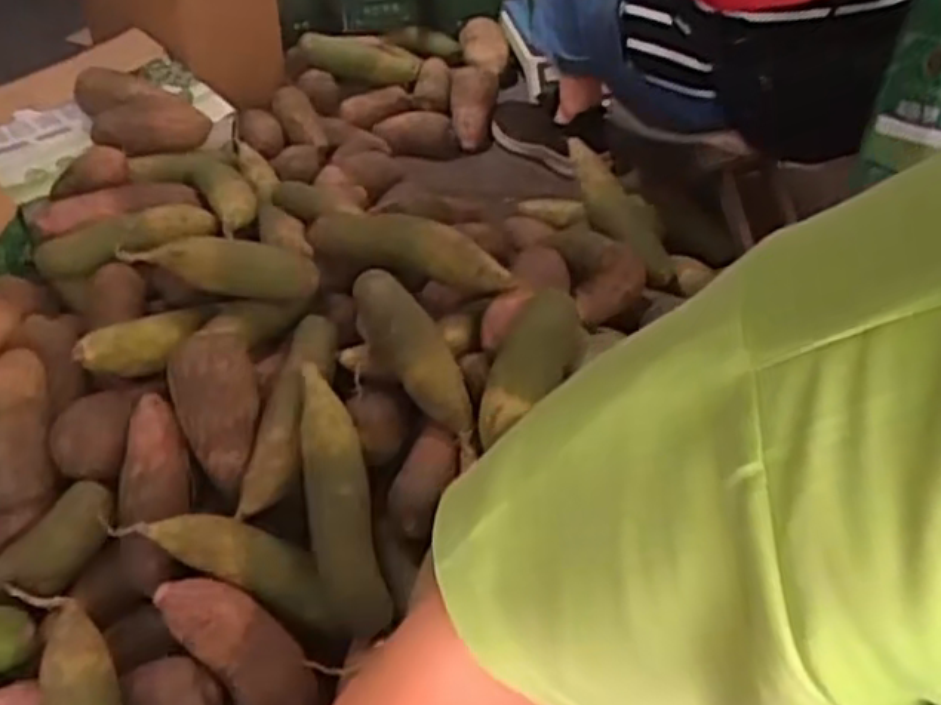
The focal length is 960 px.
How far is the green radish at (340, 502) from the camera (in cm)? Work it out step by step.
Edge pixels: (311, 363), (365, 640)
Physical size: about 24.9 cm
Apparent size = sqrt((365 - 311)^2 + (640 - 363)^2) = 282 px
Distance = focal length * physical size / apparent size = 960 * 24.9 / 282 = 84.8 cm
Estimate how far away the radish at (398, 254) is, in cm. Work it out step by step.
Edge pixels: (310, 228), (512, 278)
Physical size: about 21.9 cm
Apparent size = sqrt((512 - 310)^2 + (278 - 228)^2) = 208 px
Distance = focal length * physical size / apparent size = 960 * 21.9 / 208 = 101.1 cm
